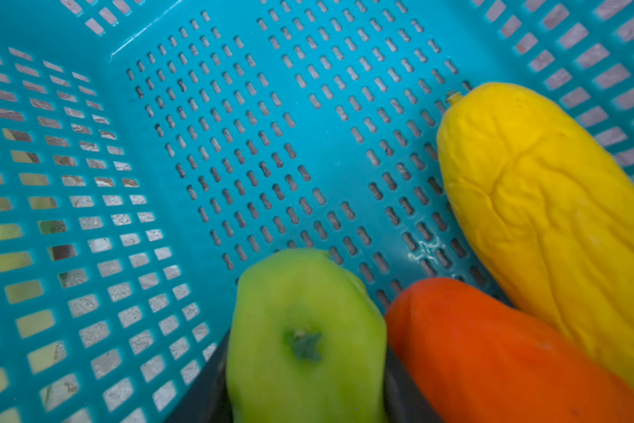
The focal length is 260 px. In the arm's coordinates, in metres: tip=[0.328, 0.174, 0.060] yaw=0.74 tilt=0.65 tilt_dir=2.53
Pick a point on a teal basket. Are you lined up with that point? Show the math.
Teal basket: pixel (181, 122)
Spot straight below the gripper: (297, 335)
Error right in the image ≈ -0.082 m
Error up in the image ≈ 0.100 m
Image right, in the arm's axes = (cos(yaw), sin(yaw)) = (cos(0.74), sin(0.74)) = (0.738, 0.674)
Image up, in the arm's axes = (-sin(yaw), cos(yaw)) = (-0.674, 0.738)
Move = error right × image right + error up × image up = -0.082 × (0.738, 0.674) + 0.100 × (-0.674, 0.738) = (-0.128, 0.019) m
Target = tip + move = (0.328, 0.174) + (-0.128, 0.019) = (0.200, 0.193) m
Length of the move = √((-0.128)² + 0.019²) = 0.129 m
Lined up (within 0.02 m)? 0.129 ≥ 0.02, so no
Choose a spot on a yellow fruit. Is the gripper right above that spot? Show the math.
Yellow fruit: pixel (562, 227)
Spot straight below the gripper: (297, 335)
Error right in the image ≈ 0.093 m
Error up in the image ≈ 0.036 m
Image right, in the arm's axes = (cos(yaw), sin(yaw)) = (cos(0.74), sin(0.74)) = (0.738, 0.674)
Image up, in the arm's axes = (-sin(yaw), cos(yaw)) = (-0.674, 0.738)
Move = error right × image right + error up × image up = 0.093 × (0.738, 0.674) + 0.036 × (-0.674, 0.738) = (0.044, 0.089) m
Target = tip + move = (0.328, 0.174) + (0.044, 0.089) = (0.372, 0.263) m
Length of the move = √(0.044² + 0.089²) = 0.099 m
Lined up (within 0.02 m)? 0.099 ≥ 0.02, so no
